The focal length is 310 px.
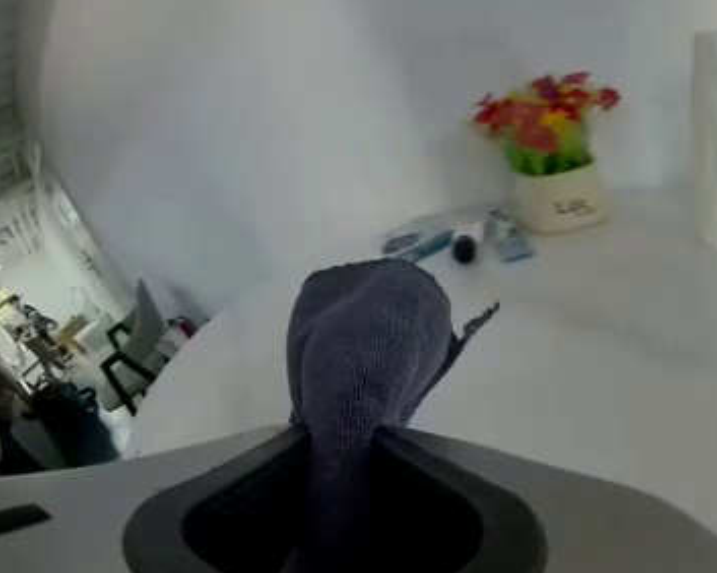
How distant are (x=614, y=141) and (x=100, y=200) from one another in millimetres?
2114

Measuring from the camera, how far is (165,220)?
1105 mm

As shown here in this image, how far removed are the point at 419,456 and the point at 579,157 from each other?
1.327 ft

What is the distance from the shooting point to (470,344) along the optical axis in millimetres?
286

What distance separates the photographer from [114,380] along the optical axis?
1.09 m

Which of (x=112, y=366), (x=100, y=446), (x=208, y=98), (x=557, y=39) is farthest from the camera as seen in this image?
(x=100, y=446)

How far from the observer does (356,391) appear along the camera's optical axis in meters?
0.10

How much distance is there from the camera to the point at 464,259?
0.38 m

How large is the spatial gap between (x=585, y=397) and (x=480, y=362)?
0.305 feet

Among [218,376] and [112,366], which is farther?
[112,366]

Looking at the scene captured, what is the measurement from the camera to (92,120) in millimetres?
957

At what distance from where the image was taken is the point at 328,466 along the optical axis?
0.295 feet

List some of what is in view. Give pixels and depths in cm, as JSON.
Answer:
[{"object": "cloth", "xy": [362, 358], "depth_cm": 10.2}]

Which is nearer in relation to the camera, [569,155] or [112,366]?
[569,155]

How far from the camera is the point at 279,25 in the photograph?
0.45m

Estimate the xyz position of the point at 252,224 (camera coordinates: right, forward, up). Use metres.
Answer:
(-0.302, 0.841, 0.178)

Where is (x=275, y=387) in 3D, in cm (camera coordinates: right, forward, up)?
(-9.8, 34.6, -12.0)

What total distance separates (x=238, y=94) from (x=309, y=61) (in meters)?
0.21
